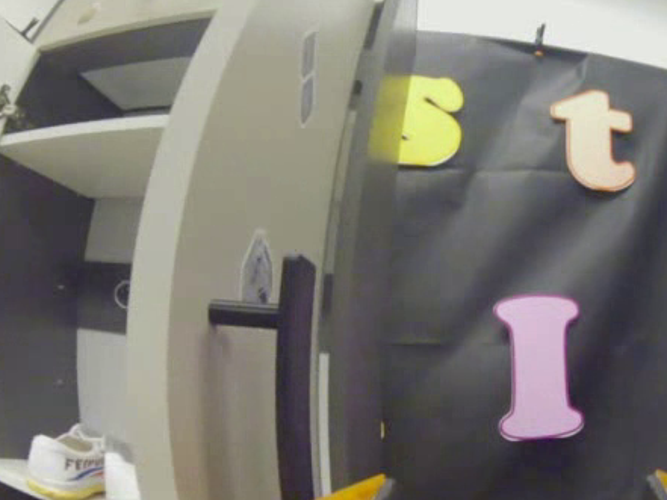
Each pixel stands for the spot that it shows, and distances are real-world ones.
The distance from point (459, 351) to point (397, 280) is 19.6 centimeters.
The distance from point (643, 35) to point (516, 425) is 125.2 centimeters.
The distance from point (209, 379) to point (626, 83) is 125.7 centimeters.
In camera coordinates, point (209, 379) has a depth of 17.9 centimeters.
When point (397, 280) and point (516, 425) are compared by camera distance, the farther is point (397, 280).
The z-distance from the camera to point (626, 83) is 101.4 centimeters.
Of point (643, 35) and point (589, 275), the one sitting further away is point (643, 35).
